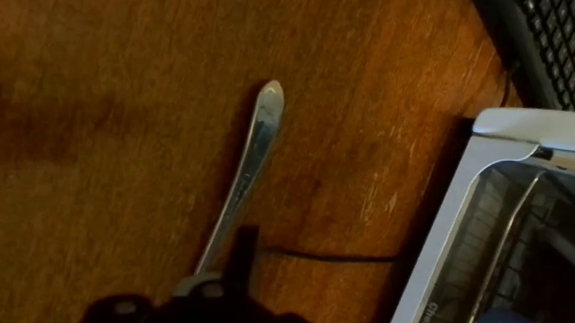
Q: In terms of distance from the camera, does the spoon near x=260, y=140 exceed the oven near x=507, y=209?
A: no
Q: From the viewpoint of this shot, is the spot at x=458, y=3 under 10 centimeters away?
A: no
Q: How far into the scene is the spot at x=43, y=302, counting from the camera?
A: 21.5 centimeters
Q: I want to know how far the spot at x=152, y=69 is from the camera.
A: 22.5 centimeters
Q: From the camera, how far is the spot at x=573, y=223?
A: 39.5 centimeters
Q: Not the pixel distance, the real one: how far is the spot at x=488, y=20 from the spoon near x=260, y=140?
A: 21.9 centimeters
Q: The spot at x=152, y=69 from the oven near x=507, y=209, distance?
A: 28.8 centimeters
